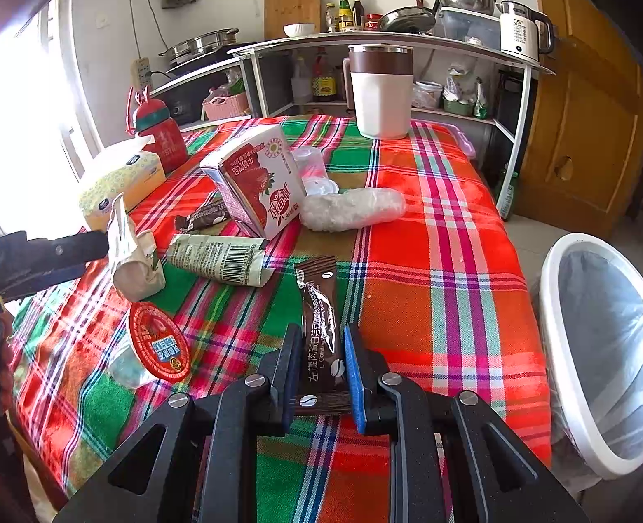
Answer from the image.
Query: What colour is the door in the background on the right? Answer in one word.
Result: Brown
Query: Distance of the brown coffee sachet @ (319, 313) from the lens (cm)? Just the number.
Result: 13
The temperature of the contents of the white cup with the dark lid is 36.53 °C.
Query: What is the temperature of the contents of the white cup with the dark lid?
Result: The contents are at 36.53 °C.
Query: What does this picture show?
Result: A black gripper reaches toward a brown packet on a table with a checked cloth, with other packets and containers around it, a bin to the right and kitchen shelves behind.
